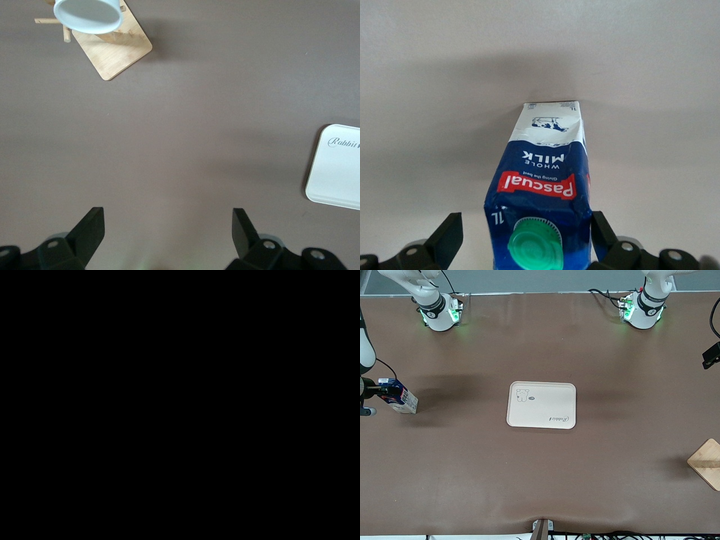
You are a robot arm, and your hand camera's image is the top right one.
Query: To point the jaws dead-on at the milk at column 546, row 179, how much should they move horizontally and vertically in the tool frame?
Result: right 1.4 cm and up 3.2 cm
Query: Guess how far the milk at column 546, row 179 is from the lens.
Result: approximately 14.6 cm
